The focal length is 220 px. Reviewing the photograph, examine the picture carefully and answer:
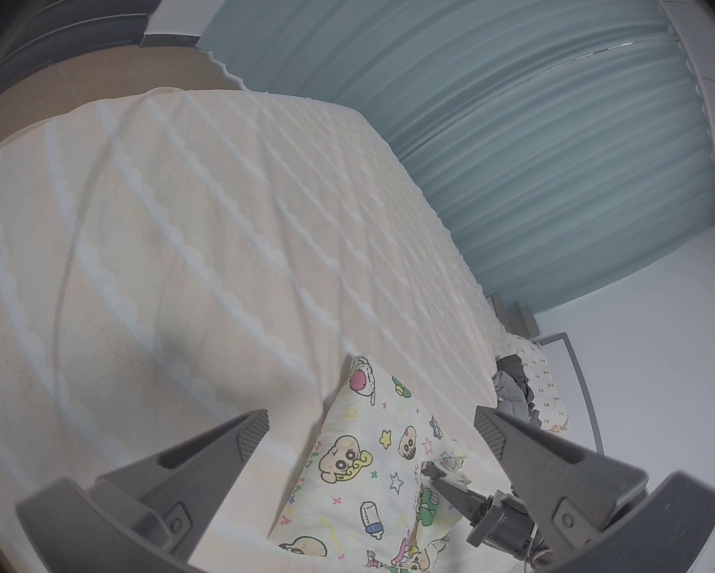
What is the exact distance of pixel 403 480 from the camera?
0.186 m

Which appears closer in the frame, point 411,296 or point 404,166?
point 411,296

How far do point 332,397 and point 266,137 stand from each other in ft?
1.376

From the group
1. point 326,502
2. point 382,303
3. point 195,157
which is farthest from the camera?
point 382,303

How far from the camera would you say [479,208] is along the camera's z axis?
1.257 m

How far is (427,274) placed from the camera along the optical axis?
0.608 metres

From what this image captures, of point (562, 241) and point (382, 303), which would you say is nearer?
point (382, 303)

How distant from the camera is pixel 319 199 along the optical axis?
0.370 meters

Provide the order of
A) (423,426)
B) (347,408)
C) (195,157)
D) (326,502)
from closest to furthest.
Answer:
(326,502)
(347,408)
(195,157)
(423,426)

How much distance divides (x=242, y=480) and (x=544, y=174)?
1701 millimetres

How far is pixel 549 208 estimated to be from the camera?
109.1cm

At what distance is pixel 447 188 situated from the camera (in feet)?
4.070

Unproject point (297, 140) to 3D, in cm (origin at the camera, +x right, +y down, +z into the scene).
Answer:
(-12.6, -30.1, 40.5)

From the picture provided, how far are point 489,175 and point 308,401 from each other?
4.781 feet

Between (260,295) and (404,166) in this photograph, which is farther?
(404,166)

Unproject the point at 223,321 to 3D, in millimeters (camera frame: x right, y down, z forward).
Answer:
(-120, 29, 180)

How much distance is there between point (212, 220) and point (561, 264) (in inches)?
78.96

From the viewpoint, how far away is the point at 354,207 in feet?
1.459

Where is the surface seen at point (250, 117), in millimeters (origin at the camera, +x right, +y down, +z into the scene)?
(-194, -306, 325)

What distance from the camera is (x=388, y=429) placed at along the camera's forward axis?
0.211 meters

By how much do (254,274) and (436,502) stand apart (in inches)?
13.67

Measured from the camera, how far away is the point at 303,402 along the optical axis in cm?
19.8

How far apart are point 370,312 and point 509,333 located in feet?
4.783
